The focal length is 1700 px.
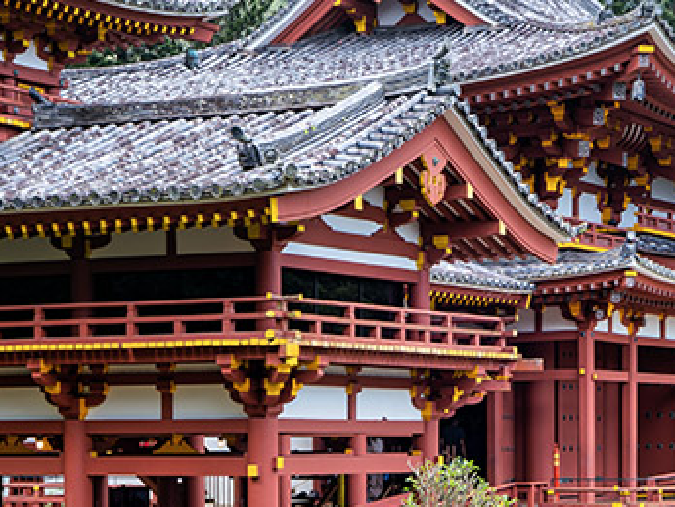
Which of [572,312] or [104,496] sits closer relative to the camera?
[104,496]

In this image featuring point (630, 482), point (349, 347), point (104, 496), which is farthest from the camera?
point (630, 482)

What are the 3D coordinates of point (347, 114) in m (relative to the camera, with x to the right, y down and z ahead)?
(0.11, -1.55, 18.99)

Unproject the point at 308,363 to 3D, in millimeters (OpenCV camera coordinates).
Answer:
(-295, 1118, 17486)

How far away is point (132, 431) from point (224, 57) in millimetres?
14629

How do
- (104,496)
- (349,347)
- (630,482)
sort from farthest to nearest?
(630,482) > (104,496) > (349,347)

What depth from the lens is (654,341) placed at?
29.1m

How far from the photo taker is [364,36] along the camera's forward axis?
31.1 metres

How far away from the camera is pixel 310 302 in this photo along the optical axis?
17.9 metres

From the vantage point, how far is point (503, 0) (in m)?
30.8

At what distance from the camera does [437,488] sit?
1533 cm

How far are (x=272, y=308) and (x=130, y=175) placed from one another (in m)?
2.22

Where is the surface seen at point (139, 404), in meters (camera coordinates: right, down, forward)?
(-2.14, 1.64, 18.82)

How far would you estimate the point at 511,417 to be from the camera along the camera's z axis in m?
28.4

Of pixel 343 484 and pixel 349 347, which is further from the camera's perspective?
pixel 343 484

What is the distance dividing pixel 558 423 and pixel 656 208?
4.95 metres

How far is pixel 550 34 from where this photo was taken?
28.1 m

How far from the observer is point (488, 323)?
2524cm

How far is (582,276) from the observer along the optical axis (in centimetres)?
2610

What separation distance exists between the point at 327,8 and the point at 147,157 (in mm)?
12814

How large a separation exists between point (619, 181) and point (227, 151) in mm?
12777

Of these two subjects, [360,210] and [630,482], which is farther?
[630,482]

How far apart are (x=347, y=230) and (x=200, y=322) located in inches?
81.7
